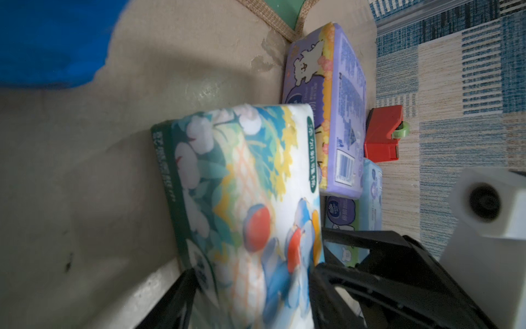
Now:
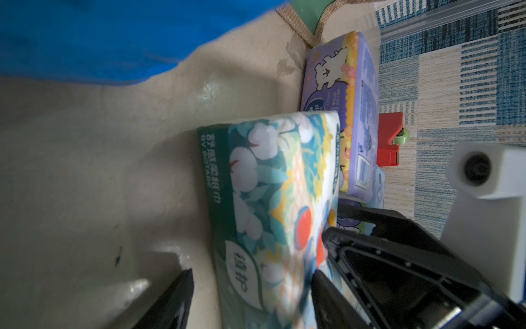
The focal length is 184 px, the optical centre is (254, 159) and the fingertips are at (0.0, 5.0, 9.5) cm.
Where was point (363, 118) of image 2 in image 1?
[342, 111]
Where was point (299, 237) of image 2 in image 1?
[252, 237]
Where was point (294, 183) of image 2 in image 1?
[238, 178]
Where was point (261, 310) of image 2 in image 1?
[220, 311]
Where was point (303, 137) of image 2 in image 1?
[246, 129]
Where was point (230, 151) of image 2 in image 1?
[175, 147]
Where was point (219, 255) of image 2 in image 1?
[185, 256]
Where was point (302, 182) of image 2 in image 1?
[251, 177]
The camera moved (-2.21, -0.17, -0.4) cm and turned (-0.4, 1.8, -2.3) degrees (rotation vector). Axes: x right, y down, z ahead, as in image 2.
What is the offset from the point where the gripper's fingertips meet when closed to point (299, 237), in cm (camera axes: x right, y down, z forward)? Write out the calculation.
In image 1: (252, 237)
Lens distortion: small
With the camera's turn undone = (252, 237) rotated by (0.4, -1.8, 2.3) degrees = (243, 235)
Shift in x = 243 - 299 = -56 px
Pixels from centre = 243 - 254 = -11 px
Depth = (focal length · move right - pixels from centre · move ahead) / shift = (184 · (-2.21) - (-11) · (-0.4)) / (-56) = (-406.64 - 4.4) / (-56) = -411.04 / (-56) = 7.3 cm
Right of the camera ≈ 1.8 cm
Down from the camera ≈ 2.9 cm
From the fingertips = (right, down, depth) - fingertips = (1.8, 2.9, 7.3) - (0.0, 5.0, 9.5) = (1.8, -2.1, -2.2) cm
If I closed now, would that point be between the fingertips? no
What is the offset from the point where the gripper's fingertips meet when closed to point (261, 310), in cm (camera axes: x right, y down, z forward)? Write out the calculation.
In image 1: (220, 311)
Lens distortion: small
With the camera's turn undone = (220, 311) rotated by (0.4, -1.8, 2.3) degrees = (208, 308)
Shift in x = 208 - 261 = -53 px
Pixels from centre = 208 - 254 = -46 px
Depth = (focal length · move right - pixels from centre · move ahead) / shift = (184 · (-2.21) - (-46) · (-0.4)) / (-53) = (-406.64 - 18.4) / (-53) = -425.04 / (-53) = 8.0 cm
Right of the camera ≈ 0.3 cm
Down from the camera ≈ 6.2 cm
From the fingertips = (right, down, depth) - fingertips = (0.3, 6.2, 8.0) - (0.0, 5.0, 9.5) = (0.3, 1.2, -1.5) cm
If I closed now, would that point be between the fingertips? yes
